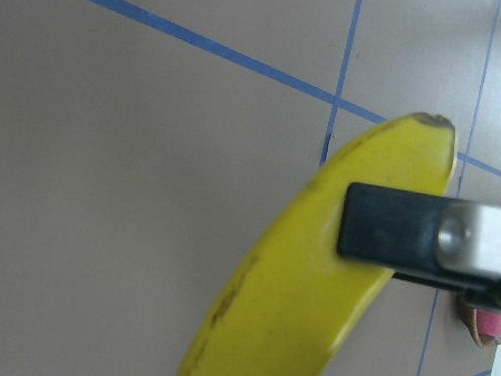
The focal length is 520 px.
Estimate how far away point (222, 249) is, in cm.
48.1
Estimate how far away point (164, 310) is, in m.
0.44
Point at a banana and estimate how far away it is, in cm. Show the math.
Position in the image: (291, 304)
Opposite edges: (265, 233), (368, 305)
Size in the image = √((368 − 265)² + (305 − 233)²) = 126 px
Actual size ≈ 3.5 cm
Depth = focal length × actual size ÷ size in the image = 520 × 3.5 ÷ 126 = 14.4 cm
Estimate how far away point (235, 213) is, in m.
0.49
